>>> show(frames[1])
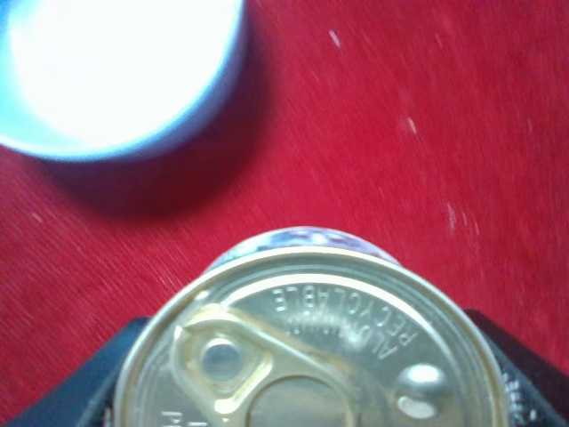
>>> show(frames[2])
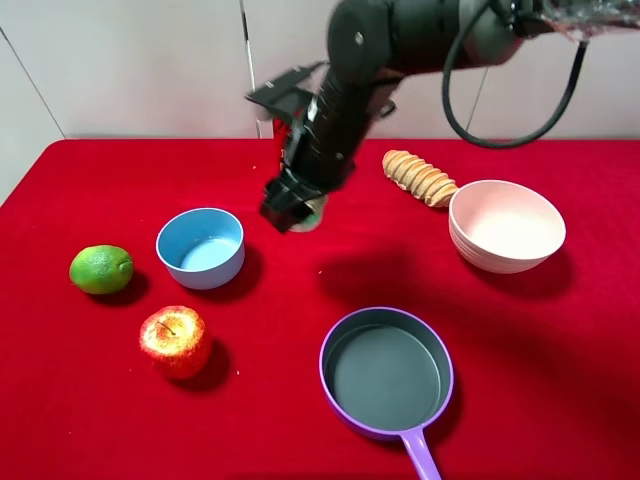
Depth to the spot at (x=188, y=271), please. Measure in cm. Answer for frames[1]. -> 23.1 cm.
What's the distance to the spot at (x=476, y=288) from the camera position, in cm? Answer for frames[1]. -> 22.8 cm.
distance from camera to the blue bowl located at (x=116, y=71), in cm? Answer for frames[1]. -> 22.7 cm.
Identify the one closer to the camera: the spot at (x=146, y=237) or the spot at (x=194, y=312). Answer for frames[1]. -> The spot at (x=194, y=312).
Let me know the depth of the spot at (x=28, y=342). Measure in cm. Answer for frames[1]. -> 23.3 cm.
